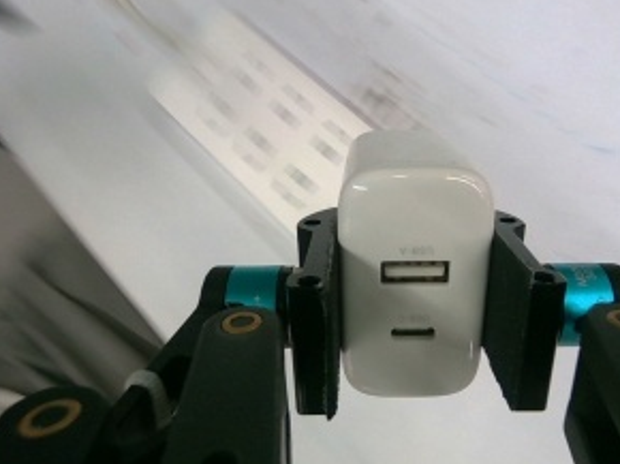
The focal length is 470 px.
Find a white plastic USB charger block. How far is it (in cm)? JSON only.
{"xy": [415, 202], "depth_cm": 9.3}
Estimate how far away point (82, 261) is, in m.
0.362
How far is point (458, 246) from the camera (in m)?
0.096
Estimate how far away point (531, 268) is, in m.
0.084
